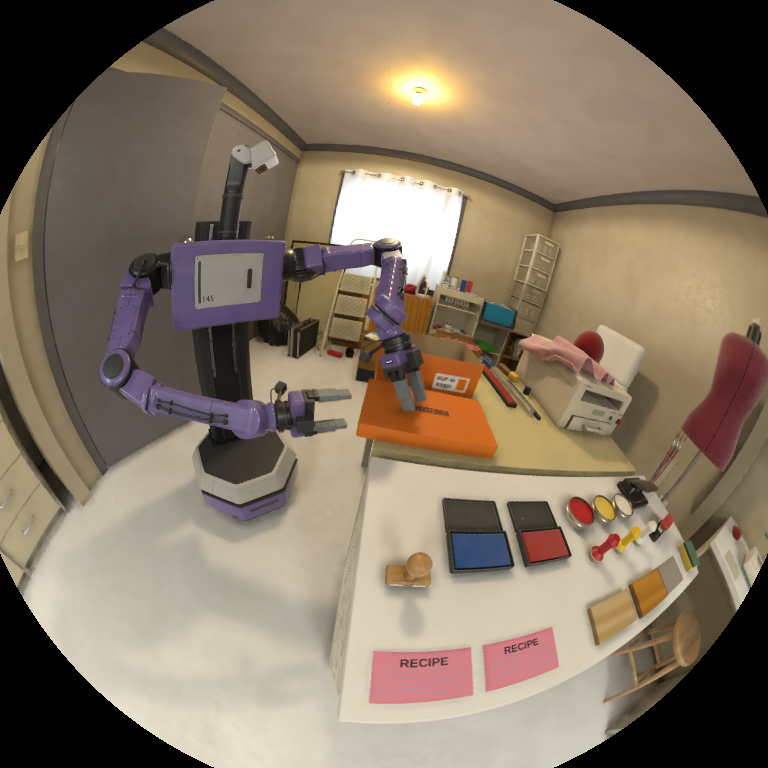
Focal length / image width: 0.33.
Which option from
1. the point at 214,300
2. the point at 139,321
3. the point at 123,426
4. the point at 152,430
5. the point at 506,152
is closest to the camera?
the point at 139,321

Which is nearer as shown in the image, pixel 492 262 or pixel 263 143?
pixel 263 143

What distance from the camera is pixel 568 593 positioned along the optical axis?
0.24 meters

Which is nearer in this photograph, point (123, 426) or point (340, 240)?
point (123, 426)

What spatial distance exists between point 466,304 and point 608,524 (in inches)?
103.64

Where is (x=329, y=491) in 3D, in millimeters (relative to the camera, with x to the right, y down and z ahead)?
(-278, 549, 1192)

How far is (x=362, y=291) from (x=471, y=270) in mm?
1377

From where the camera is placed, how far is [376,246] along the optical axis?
714mm

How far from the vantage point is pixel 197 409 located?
396 mm

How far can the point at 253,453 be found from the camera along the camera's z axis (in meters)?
0.99

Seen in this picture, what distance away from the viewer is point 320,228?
256.2cm

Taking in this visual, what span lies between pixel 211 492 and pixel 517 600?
107.7 cm

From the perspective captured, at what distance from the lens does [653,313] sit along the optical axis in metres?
1.00

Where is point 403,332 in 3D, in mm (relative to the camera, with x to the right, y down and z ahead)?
(42, -111, 536)

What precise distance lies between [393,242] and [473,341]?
2402 mm

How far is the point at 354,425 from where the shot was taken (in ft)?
5.56

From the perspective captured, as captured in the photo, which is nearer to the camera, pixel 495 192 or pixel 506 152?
pixel 506 152

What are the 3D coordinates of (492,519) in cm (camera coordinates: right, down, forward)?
(19.6, 24.4, 38.2)

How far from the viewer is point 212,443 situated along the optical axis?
950 mm

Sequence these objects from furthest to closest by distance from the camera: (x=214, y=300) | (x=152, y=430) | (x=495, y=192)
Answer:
(x=495, y=192) → (x=152, y=430) → (x=214, y=300)

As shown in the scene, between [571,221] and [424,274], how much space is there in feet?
6.36

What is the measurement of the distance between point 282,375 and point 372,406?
5.614 ft

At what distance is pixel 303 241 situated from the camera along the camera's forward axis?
253.9 centimetres
